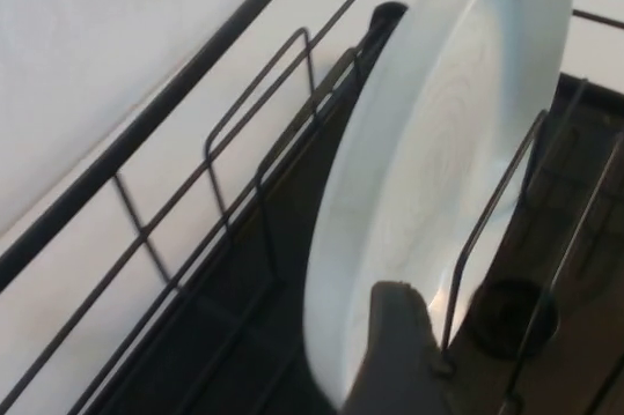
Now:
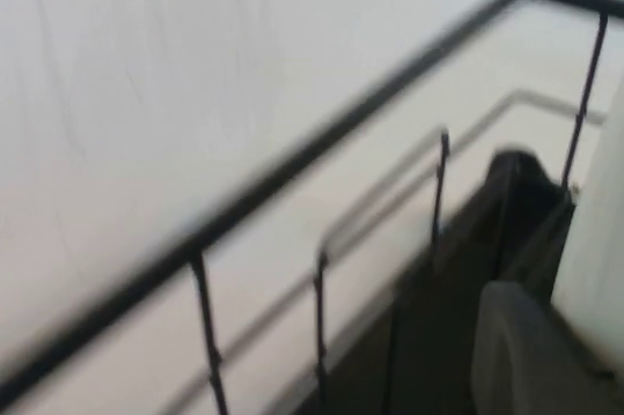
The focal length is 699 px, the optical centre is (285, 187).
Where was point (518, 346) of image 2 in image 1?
on the gripper
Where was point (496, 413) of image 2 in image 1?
on the gripper
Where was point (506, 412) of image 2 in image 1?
on the gripper
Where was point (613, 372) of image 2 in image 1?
on the gripper
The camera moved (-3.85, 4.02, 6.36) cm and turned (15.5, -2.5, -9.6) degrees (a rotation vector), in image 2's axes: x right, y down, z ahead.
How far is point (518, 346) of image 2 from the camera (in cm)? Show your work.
In image 1: it moves with the camera, so can't triangulate
Depth: about 9.2 cm
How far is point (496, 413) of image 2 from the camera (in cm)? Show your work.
In image 1: it moves with the camera, so can't triangulate
Depth: about 7.8 cm
